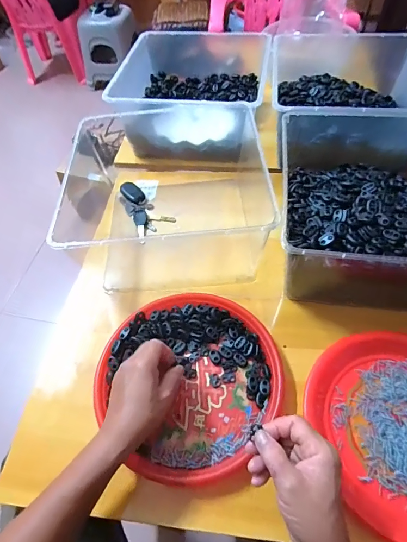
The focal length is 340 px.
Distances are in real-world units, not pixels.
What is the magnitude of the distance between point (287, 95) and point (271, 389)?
1.959 feet

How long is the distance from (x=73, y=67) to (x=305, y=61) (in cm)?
170.6

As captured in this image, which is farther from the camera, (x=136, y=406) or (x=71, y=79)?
(x=71, y=79)

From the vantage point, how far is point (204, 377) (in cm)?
45.6

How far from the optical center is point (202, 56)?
95.6 centimetres

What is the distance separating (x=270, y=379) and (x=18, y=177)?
2.113 metres

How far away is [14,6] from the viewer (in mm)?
1775

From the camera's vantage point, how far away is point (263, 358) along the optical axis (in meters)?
0.462

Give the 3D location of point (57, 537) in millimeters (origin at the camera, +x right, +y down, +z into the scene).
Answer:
(-132, 241, 307)

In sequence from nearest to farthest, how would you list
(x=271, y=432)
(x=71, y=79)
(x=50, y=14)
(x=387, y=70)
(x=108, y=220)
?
1. (x=271, y=432)
2. (x=108, y=220)
3. (x=387, y=70)
4. (x=50, y=14)
5. (x=71, y=79)

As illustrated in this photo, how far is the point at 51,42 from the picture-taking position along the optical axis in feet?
6.345

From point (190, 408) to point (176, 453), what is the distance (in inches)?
2.12

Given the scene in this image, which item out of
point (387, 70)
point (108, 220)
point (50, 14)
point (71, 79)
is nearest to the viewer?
point (108, 220)

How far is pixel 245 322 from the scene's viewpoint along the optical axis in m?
0.482

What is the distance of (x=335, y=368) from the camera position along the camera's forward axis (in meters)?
0.439

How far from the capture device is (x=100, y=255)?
22.95 inches

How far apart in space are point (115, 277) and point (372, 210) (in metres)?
0.393

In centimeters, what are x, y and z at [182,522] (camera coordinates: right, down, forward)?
(-2.5, 28.7, 38.9)

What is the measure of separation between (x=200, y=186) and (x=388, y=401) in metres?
0.486

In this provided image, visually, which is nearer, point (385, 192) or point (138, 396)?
point (138, 396)

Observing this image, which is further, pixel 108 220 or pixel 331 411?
pixel 108 220

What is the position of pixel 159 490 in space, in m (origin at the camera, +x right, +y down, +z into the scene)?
(-0.052, 0.261, 0.405)

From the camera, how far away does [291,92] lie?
2.346 ft
